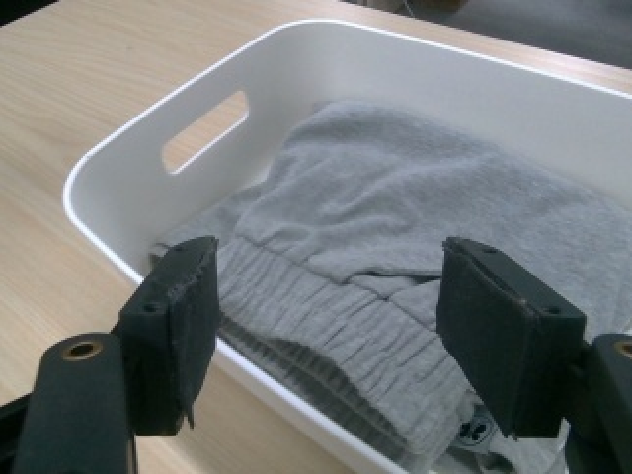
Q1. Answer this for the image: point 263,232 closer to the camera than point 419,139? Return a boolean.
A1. True

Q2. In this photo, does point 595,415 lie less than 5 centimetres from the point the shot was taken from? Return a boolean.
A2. False

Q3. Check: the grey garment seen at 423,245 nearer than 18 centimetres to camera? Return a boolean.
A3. False

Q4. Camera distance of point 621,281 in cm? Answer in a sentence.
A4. I'd estimate 20.0 centimetres.

